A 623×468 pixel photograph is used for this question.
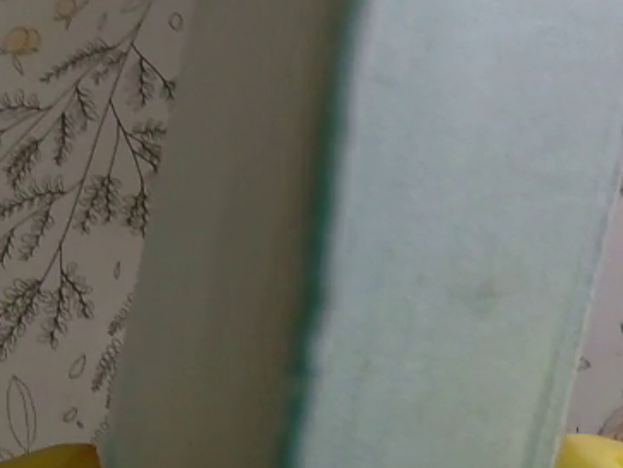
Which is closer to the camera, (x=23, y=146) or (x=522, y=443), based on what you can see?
(x=522, y=443)

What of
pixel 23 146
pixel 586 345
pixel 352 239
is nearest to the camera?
pixel 352 239

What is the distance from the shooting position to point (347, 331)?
6.2 cm

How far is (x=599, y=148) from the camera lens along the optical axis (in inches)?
2.76

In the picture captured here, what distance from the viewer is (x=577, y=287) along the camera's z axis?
0.072 meters

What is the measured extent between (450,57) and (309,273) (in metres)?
0.024

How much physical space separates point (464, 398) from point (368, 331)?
1.3cm

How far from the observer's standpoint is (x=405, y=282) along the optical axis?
64mm

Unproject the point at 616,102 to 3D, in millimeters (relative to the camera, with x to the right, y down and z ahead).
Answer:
(32, -14, 70)

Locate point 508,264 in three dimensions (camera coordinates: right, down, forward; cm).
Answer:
(2.0, 0.3, 6.8)

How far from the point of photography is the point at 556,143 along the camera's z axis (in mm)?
68

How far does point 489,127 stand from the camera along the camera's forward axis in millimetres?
65

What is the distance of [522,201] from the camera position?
6.8cm

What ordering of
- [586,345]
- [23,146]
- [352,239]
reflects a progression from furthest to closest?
[23,146], [586,345], [352,239]

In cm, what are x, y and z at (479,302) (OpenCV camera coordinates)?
(1.7, 0.7, 6.7)

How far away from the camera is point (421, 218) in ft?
0.209

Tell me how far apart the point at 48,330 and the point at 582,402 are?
5.78 inches

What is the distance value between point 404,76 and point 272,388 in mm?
32

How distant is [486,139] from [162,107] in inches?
6.24

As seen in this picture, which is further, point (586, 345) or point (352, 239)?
point (586, 345)

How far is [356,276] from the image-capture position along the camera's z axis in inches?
2.44

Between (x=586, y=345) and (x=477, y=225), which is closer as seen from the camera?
(x=477, y=225)
